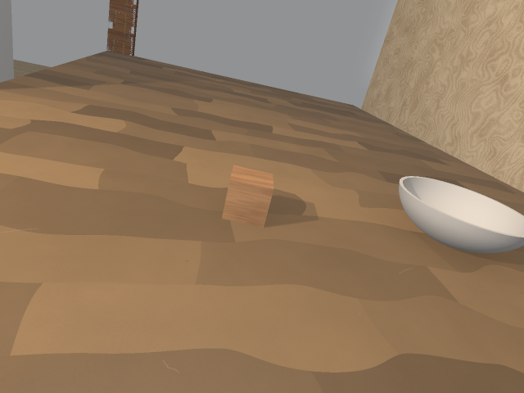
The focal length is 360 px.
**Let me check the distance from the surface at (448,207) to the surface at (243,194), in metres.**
0.224 m

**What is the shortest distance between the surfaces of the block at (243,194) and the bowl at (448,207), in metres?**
0.115 m

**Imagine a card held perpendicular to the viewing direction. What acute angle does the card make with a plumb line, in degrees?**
23°

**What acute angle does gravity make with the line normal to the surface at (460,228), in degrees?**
69°

